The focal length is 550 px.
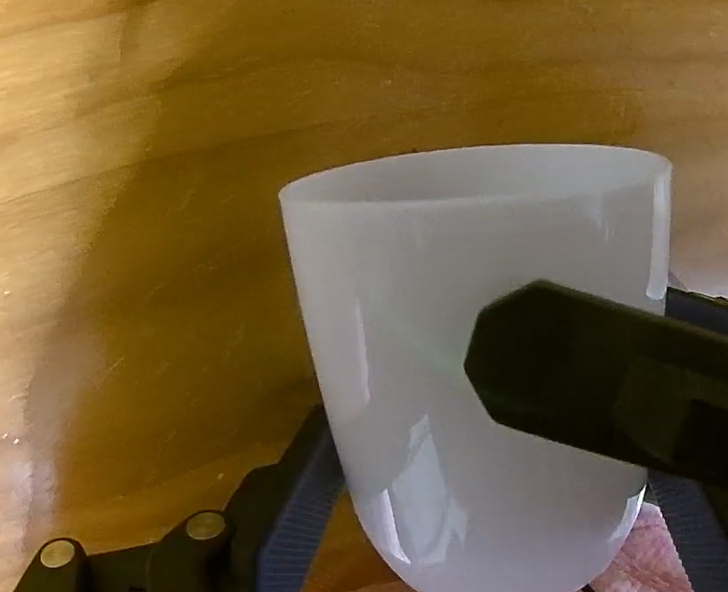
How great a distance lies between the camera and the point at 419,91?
11.9cm

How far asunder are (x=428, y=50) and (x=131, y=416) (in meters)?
0.110

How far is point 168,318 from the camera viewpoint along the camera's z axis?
0.388ft

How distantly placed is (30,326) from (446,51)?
4.56 inches

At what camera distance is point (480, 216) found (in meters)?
0.064

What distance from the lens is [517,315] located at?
64mm

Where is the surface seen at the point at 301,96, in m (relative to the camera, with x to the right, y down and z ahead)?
(-0.015, -0.043, 0.113)

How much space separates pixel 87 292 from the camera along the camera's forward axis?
0.366ft

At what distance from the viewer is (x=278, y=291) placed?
125mm

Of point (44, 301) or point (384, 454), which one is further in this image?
point (44, 301)

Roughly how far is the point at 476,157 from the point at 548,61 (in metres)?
0.041

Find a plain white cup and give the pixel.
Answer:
(409,347)

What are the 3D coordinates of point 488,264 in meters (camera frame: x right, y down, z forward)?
(0.015, -0.004, 0.066)

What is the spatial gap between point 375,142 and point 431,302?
62 mm

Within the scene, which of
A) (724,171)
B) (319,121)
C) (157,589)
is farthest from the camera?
(724,171)

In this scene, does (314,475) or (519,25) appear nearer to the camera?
(314,475)

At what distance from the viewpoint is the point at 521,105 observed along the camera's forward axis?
126 mm

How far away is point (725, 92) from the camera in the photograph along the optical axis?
14.5 centimetres
